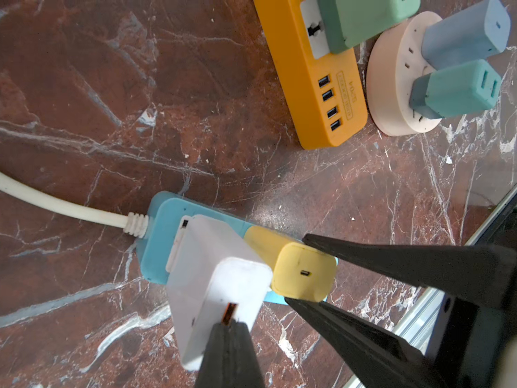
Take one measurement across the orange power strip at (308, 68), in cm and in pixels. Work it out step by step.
Actual size ≈ 5.8 cm
Opposite edges: (278, 78), (354, 54)
Size in pixels = √((354 - 278)² + (78 - 54)²) = 80 px
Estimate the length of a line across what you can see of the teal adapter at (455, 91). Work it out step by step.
Actual size ≈ 4.0 cm
Opposite edges: (449, 67), (462, 114)
Size in pixels = √((462 - 449)² + (114 - 67)²) = 49 px
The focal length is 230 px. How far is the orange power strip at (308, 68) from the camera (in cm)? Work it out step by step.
Distance from the camera = focal length × actual size / size in pixels = 230 × 5.8 / 80 = 16.7 cm
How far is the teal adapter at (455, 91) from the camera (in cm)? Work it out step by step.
Distance from the camera = focal length × actual size / size in pixels = 230 × 4.0 / 49 = 18.8 cm
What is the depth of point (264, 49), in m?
0.18
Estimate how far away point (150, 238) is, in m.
0.13
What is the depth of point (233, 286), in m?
0.09
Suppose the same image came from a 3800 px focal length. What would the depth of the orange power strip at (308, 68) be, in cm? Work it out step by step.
Distance from the camera = focal length × actual size / size in pixels = 3800 × 5.8 / 80 = 275.5 cm
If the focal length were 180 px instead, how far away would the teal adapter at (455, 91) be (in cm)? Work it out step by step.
Distance from the camera = focal length × actual size / size in pixels = 180 × 4.0 / 49 = 14.7 cm
